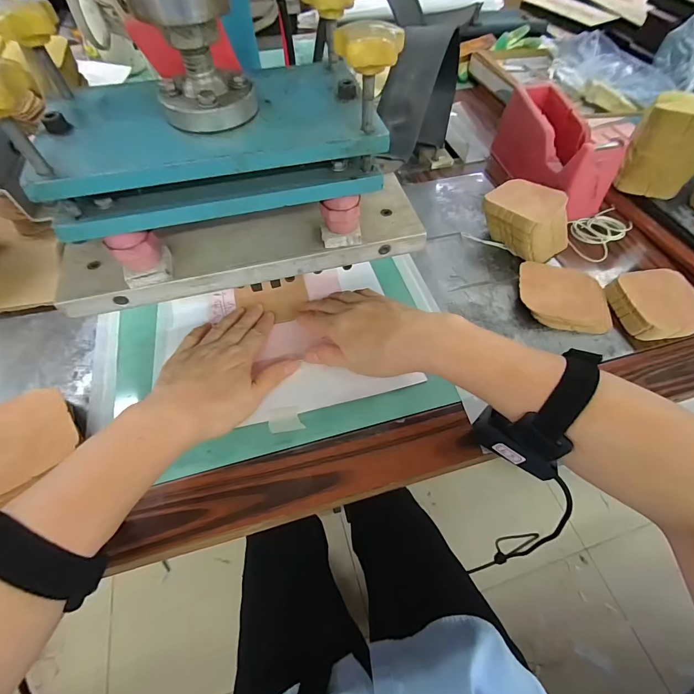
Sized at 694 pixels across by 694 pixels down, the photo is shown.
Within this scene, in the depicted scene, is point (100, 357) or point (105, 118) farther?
point (100, 357)

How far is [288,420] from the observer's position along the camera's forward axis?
335mm

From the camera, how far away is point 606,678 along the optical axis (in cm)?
78.2

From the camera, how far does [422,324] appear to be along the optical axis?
276 millimetres

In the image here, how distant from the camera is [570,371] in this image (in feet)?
0.78

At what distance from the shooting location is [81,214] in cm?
24.5

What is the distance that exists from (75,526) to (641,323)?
0.51m

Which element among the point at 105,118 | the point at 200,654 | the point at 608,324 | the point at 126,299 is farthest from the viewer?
the point at 200,654

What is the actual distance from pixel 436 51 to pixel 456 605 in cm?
71.4

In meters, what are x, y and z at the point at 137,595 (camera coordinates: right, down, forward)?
(-0.509, 0.606, 0.873)

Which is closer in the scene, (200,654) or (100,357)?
(100,357)

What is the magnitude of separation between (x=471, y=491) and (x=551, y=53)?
1.04 meters

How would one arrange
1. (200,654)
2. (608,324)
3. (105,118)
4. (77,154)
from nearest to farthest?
(77,154) → (105,118) → (608,324) → (200,654)

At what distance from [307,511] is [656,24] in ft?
3.57

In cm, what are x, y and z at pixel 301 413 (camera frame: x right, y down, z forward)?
(-4.2, 6.4, 33.9)

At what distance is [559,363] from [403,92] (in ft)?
1.15

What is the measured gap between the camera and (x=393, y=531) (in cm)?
56.4

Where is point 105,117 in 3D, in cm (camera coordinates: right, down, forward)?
(-16.5, -15.7, 25.7)

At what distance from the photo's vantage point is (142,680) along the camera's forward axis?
798 mm

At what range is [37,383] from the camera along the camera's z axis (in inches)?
14.52

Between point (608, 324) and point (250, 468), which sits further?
point (608, 324)

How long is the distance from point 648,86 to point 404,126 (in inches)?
21.34

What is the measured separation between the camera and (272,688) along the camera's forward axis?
1.372 ft
